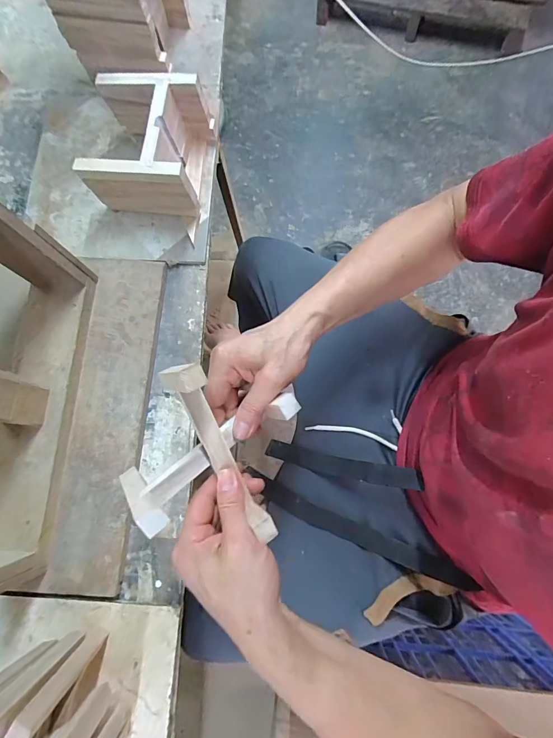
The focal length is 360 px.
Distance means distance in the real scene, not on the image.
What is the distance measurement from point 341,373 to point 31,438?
0.422 m

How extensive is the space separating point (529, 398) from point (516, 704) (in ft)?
2.168

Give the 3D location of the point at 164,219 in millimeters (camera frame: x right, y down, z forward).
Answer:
(-175, -234, 557)

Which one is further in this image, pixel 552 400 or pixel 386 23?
pixel 386 23

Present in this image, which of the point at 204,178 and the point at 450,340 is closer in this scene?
the point at 450,340

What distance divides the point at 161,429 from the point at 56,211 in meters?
0.394

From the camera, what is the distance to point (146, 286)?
1.736ft

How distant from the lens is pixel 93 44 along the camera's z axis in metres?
0.549

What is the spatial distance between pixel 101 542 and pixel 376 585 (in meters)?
0.352

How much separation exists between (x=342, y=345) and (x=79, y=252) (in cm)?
42.8

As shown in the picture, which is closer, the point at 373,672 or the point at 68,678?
the point at 373,672

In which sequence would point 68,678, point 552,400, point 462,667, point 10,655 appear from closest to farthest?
point 552,400 → point 68,678 → point 10,655 → point 462,667

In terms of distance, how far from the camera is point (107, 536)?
0.456 meters

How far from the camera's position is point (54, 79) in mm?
614

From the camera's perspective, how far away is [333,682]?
265mm

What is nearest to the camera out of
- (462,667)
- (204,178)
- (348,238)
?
(204,178)

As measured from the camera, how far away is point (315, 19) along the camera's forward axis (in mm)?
1350

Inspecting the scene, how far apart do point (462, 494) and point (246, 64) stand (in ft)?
5.598

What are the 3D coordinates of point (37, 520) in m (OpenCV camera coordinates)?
(-0.299, 0.190, 0.446)

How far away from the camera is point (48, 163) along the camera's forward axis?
573 millimetres

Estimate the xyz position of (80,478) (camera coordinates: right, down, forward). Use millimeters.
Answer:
(-261, 146, 474)

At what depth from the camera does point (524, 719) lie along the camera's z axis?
0.552m

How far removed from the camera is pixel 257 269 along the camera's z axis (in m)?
0.595
